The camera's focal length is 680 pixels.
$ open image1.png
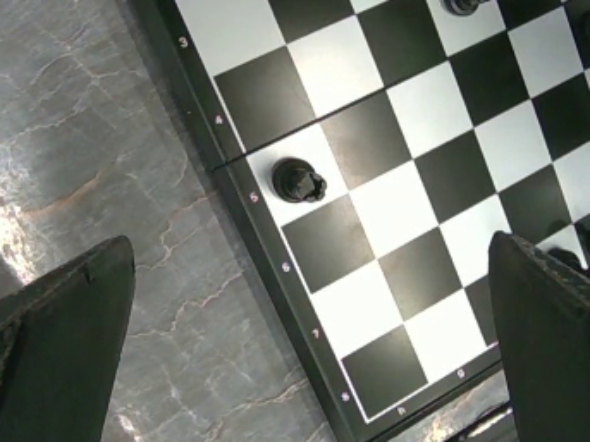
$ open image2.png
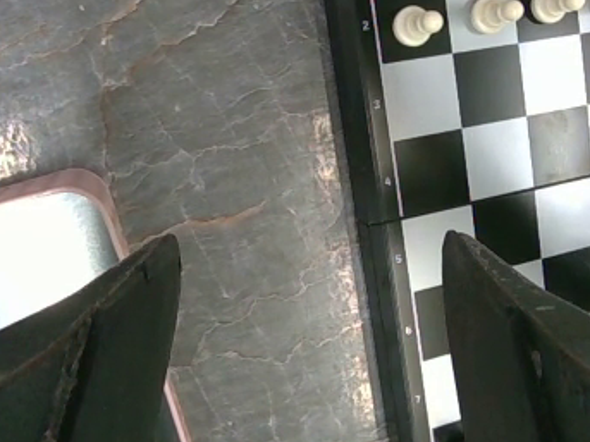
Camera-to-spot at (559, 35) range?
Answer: I'd estimate 283 millimeters.
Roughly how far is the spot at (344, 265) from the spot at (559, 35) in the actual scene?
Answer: Around 137 millimeters.
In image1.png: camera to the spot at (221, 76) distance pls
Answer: About 254 millimeters from the camera.
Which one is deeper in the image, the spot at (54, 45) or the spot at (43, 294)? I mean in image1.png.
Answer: The spot at (54, 45), it's more distant.
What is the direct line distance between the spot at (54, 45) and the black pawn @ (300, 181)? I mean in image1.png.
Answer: It's about 106 millimeters.
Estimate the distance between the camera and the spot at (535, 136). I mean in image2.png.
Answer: Somewhere near 289 millimeters.
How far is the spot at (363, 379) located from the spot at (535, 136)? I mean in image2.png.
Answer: About 131 millimeters.
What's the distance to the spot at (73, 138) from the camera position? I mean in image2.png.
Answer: Close to 257 millimeters.
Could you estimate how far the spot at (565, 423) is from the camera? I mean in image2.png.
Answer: Close to 77 millimeters.
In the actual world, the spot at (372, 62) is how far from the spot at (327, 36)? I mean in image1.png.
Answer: About 22 millimeters.
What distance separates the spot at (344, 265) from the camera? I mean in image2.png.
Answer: Approximately 294 millimeters.
